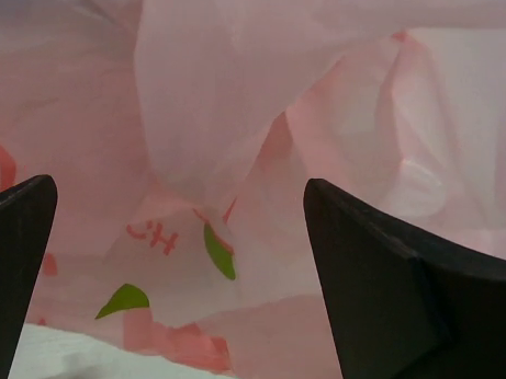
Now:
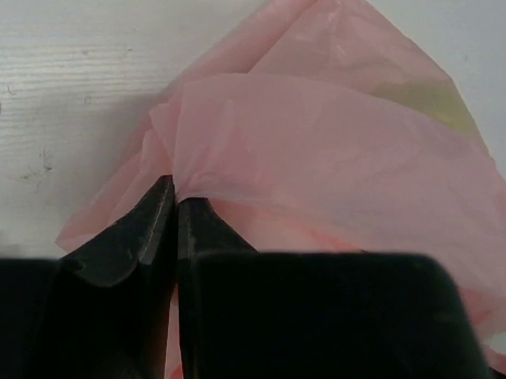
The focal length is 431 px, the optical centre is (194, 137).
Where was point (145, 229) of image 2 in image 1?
on the gripper
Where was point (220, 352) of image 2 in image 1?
on the gripper
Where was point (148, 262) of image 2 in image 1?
on the gripper
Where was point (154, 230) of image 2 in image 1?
on the gripper
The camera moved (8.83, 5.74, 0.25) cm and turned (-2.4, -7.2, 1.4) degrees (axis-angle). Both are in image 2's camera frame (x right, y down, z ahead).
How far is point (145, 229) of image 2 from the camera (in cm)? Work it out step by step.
Same point in image 1: it moves with the camera, so can't triangulate
Depth ≈ 9.6 cm
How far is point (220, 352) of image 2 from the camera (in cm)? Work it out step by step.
Same point in image 1: it moves with the camera, so can't triangulate
Depth ≈ 2.9 cm
